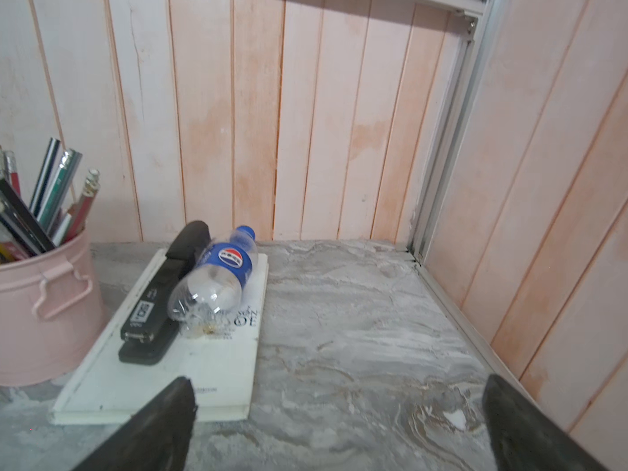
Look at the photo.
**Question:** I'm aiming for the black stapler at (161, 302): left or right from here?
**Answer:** Left

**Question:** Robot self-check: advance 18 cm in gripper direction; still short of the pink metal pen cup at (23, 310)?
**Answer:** Nope

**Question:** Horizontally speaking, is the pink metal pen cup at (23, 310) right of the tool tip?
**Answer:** Nope

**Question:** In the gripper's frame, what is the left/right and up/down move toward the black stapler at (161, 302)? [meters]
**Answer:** 0.172 m left, then 0.102 m down

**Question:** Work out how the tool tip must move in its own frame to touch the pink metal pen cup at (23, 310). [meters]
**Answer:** 0.252 m left, then 0.075 m down, then 0.116 m forward

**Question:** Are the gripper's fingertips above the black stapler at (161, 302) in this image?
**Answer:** Nope

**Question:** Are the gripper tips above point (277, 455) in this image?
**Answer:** Yep

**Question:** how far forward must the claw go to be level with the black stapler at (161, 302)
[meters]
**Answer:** About 0.158 m

